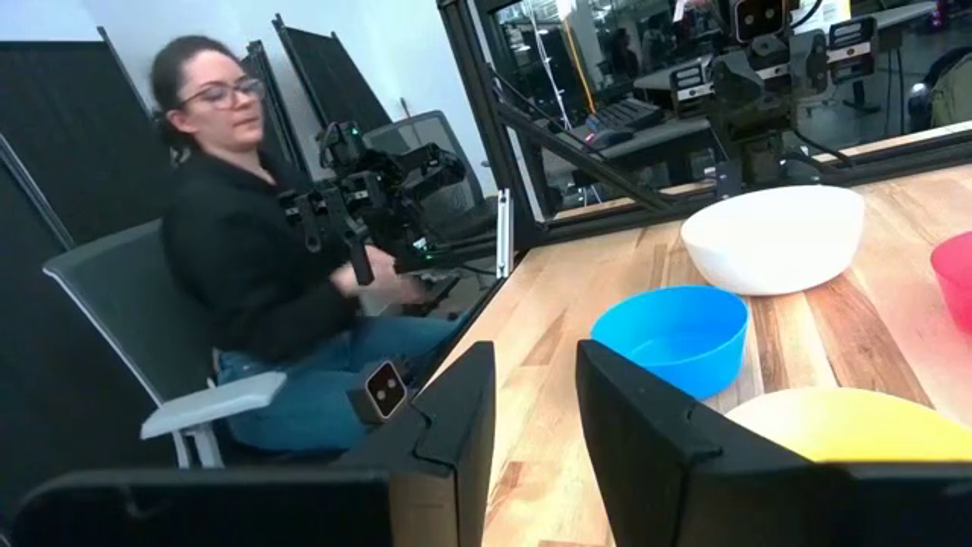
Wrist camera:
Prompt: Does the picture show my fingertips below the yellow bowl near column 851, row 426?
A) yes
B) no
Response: B) no

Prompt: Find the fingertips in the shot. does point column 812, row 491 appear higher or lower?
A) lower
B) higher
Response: A) lower

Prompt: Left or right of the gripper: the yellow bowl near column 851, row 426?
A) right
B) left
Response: A) right

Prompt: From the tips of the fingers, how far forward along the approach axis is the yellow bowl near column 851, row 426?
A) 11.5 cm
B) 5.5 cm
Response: A) 11.5 cm

